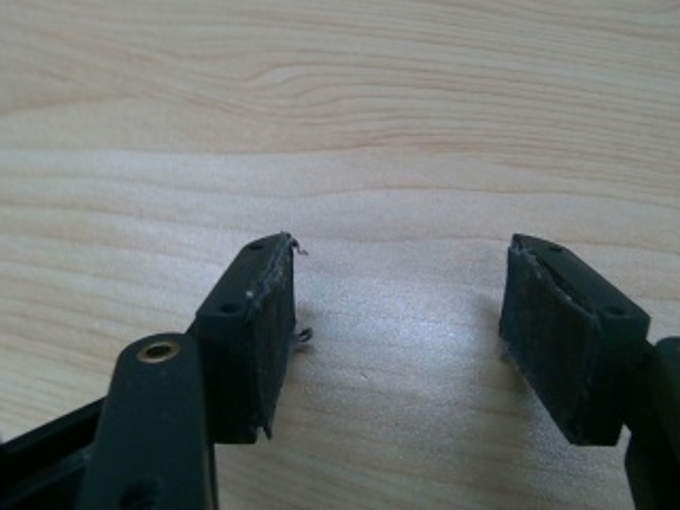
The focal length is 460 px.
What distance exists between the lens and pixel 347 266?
0.119m

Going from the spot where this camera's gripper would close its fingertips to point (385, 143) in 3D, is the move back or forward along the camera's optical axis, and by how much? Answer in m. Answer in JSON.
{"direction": "forward", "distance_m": 0.027}

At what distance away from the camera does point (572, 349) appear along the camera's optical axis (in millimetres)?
71

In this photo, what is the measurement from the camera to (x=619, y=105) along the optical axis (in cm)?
14.4

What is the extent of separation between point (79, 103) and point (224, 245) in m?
0.074

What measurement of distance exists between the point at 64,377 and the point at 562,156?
0.144 m

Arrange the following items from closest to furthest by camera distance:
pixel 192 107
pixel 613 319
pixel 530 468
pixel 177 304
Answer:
1. pixel 613 319
2. pixel 530 468
3. pixel 177 304
4. pixel 192 107

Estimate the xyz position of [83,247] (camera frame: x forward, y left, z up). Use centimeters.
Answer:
(12.3, 6.7, 0.2)

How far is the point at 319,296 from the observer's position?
115mm

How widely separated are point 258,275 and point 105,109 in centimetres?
10.3

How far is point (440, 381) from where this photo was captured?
104 mm

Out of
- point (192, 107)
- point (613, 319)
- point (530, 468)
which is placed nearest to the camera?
point (613, 319)

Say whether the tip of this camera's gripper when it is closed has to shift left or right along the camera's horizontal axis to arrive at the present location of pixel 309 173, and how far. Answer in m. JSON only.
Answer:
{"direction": "left", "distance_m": 0.023}

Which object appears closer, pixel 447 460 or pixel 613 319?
pixel 613 319

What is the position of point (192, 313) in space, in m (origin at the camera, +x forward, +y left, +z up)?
(0.113, 0.036, -0.014)

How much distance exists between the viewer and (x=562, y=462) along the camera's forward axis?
95 mm

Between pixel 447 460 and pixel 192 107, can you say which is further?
pixel 192 107

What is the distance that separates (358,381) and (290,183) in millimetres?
59

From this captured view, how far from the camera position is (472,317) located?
111 millimetres

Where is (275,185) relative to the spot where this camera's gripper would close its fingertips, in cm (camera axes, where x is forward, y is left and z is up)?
(2.0, 3.2, 2.8)

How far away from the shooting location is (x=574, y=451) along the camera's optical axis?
0.096 metres

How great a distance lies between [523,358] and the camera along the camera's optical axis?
0.090 metres

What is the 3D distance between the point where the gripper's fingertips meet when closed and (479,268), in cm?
2.3

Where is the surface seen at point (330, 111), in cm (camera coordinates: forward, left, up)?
(14.5, 0.3, 4.5)

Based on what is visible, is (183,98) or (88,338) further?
(183,98)

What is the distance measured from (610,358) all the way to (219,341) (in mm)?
58
